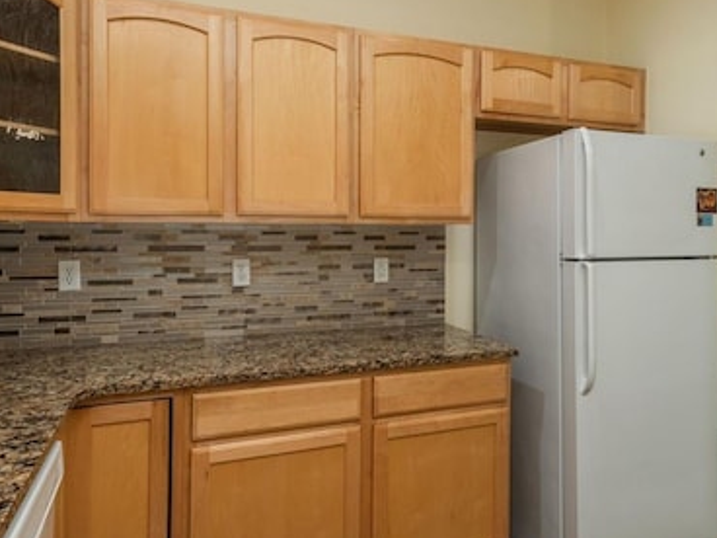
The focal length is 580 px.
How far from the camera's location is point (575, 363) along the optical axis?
2.08m

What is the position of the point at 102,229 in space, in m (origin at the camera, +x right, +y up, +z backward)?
(-0.95, 0.16, -2.28)

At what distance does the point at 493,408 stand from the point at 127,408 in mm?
1251

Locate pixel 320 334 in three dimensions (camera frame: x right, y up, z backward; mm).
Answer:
(-150, -272, -2516)

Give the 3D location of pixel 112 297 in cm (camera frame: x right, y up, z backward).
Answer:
(-91, -10, -230)

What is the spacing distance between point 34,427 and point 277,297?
117cm

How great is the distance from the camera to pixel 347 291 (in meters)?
2.58

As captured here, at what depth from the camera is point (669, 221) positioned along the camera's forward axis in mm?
2135

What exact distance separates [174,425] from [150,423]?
0.07 metres

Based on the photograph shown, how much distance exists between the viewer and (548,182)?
7.11 feet

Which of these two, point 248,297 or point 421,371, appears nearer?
point 421,371

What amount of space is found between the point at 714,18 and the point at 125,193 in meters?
2.45

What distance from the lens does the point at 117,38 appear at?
77.6 inches

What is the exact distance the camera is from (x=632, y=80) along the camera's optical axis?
2.61 metres

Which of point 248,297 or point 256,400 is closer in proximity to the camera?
point 256,400

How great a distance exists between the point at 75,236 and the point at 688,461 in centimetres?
251

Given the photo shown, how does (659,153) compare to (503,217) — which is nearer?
(659,153)

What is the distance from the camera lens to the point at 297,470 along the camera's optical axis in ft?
6.48

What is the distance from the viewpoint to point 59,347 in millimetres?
2238

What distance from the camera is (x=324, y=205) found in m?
2.19

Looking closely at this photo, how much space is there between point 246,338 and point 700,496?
76.2 inches
